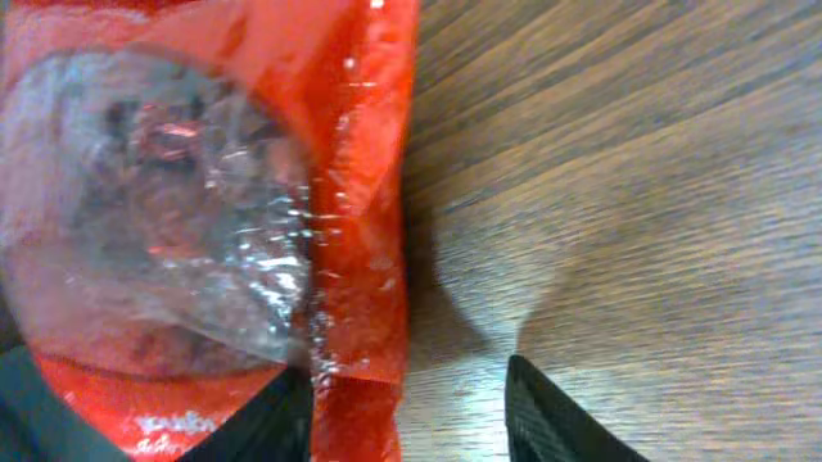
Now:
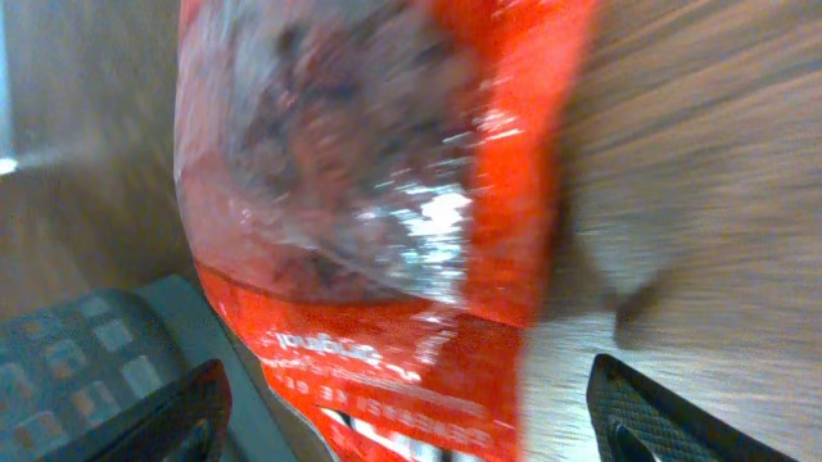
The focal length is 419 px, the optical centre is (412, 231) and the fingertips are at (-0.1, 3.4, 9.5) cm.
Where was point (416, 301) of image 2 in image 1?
[284, 366]
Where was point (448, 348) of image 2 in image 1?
[322, 409]
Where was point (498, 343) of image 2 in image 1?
[368, 401]
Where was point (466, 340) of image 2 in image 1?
[335, 403]
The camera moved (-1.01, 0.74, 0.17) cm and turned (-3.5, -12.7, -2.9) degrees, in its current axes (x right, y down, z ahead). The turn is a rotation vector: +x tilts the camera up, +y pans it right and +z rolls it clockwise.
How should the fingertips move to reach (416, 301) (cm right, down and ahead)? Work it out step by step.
Same point in image 1: (284, 366)
Lens distortion: small
Without the rotation = (284, 366) rotated by (3.5, 12.7, 2.9) degrees = (376, 329)
Parallax in x = 376 − 416 = -40 px
Pixels from centre = 376 − 412 = -36 px
Depth = (focal length × move right − pixels from centre × move ahead) ÷ parallax = (419 × (-1.01) − (-36) × 0.17) ÷ (-40) = (-423.19 − (-6.12)) ÷ (-40) = -417.07 ÷ (-40) = 10.4 cm
Right of the camera = (x − centre x) × depth ÷ focal length = (416 − 412) × 10.4 ÷ 419 = 0.1 cm
Down from the camera = (y − centre y) × depth ÷ focal length = (301 − 231) × 10.4 ÷ 419 = 1.7 cm
From the fingertips = (right, down, depth) − fingertips = (0.1, 1.7, 10.4) − (-0.1, 3.4, 9.5) = (0.2, -1.7, 0.9) cm
Between the fingers? no
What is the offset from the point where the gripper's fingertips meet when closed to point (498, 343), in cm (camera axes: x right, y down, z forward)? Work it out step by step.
Same point in image 1: (368, 401)
Lens distortion: small
Without the rotation = (368, 401) rotated by (3.5, 12.7, 2.9) degrees = (453, 372)
Parallax in x = 453 − 498 = -45 px
Pixels from centre = 453 − 412 = 41 px
Depth = (focal length × move right − pixels from centre × move ahead) ÷ parallax = (419 × (-1.01) − 41 × 0.17) ÷ (-45) = (-423.19 − 6.97) ÷ (-45) = -430.16 ÷ (-45) = 9.6 cm
Right of the camera = (x − centre x) × depth ÷ focal length = (498 − 412) × 9.6 ÷ 419 = 2.0 cm
Down from the camera = (y − centre y) × depth ÷ focal length = (343 − 231) × 9.6 ÷ 419 = 2.6 cm
From the fingertips = (right, down, depth) − fingertips = (2.0, 2.6, 9.6) − (-0.1, 3.4, 9.5) = (2.1, -0.8, 0.1) cm
Between the fingers? maybe
